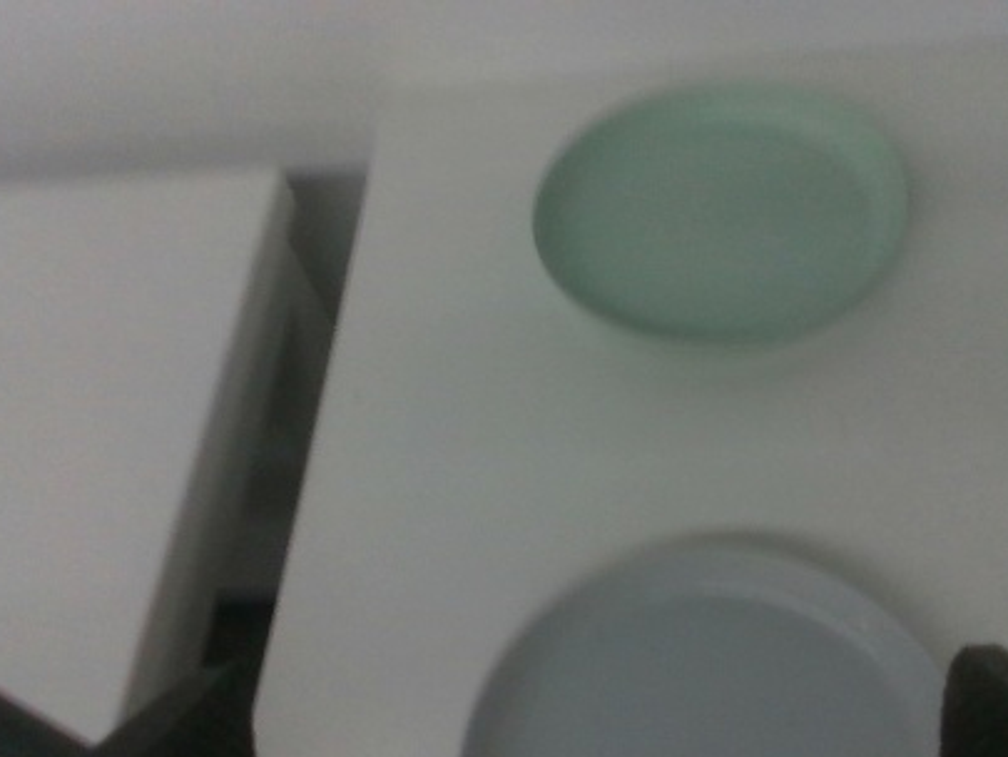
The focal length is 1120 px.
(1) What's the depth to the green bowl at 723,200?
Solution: about 56.4cm
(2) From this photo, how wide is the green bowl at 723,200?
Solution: about 17.9cm
